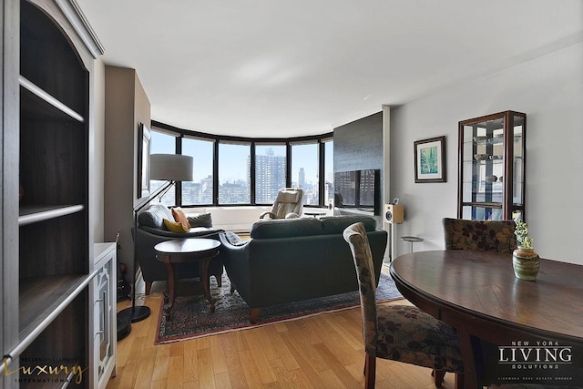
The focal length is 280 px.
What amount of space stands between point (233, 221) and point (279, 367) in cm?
538

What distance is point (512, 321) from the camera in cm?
94

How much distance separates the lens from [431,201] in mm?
3863

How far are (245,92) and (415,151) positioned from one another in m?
2.61

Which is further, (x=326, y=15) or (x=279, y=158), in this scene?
(x=279, y=158)

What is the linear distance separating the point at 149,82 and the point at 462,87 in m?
3.93

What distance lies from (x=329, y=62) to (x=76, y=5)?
2.29 m

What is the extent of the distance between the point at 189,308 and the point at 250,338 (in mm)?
857

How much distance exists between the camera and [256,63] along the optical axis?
2.91 m

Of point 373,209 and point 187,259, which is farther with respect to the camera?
point 373,209

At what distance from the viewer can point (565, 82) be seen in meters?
2.56

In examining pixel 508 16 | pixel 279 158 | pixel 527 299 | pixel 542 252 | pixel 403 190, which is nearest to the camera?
pixel 527 299

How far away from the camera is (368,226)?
114 inches

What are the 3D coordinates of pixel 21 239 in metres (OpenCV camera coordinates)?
(-1.15, 0.19, 1.17)

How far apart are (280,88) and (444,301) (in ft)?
10.6

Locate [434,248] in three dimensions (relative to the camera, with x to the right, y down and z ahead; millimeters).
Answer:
(1963, 740, 3795)

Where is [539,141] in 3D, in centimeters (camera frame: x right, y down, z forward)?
(245, -52, 272)

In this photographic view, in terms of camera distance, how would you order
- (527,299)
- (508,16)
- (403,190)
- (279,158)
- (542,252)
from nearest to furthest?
(527,299) → (508,16) → (542,252) → (403,190) → (279,158)

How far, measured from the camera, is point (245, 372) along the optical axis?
1.80 meters

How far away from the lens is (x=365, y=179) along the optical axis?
4.80m

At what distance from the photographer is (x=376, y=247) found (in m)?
2.87

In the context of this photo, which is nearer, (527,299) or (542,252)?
(527,299)

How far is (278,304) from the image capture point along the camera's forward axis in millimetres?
2691
